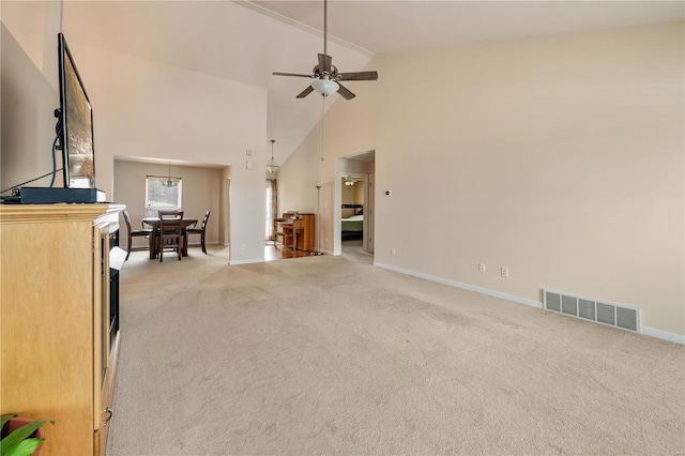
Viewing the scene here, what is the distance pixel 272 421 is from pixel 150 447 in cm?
54

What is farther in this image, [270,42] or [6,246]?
[270,42]

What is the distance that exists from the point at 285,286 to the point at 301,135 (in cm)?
491

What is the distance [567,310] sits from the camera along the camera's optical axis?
314cm

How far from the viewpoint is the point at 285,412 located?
1578 mm

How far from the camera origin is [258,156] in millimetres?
5852

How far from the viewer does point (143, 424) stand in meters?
1.47

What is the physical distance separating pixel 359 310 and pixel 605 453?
2.09 meters

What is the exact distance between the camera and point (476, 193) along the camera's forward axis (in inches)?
157

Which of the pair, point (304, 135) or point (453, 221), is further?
point (304, 135)

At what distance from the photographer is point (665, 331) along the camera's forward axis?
2.59m

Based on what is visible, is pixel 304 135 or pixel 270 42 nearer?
pixel 270 42

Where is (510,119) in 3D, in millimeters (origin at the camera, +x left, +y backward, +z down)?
(-2054, -3605, -1332)

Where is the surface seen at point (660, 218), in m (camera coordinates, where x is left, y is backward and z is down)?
(-2.82, -2.60, -0.08)

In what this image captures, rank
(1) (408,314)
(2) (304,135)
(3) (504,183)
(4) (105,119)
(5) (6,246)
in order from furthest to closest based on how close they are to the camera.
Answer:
(2) (304,135) > (4) (105,119) > (3) (504,183) > (1) (408,314) > (5) (6,246)

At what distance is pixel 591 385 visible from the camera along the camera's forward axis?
6.02 ft

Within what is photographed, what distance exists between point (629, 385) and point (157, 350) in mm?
3226

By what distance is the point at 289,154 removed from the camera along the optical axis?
8719mm

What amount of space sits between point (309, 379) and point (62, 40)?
2243 mm

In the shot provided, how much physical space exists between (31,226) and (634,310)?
423cm

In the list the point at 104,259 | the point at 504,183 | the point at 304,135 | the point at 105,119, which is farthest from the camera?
the point at 304,135

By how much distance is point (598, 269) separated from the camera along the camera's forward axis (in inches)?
116

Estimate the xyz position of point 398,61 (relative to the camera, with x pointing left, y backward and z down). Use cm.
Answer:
(-97, -506, -286)
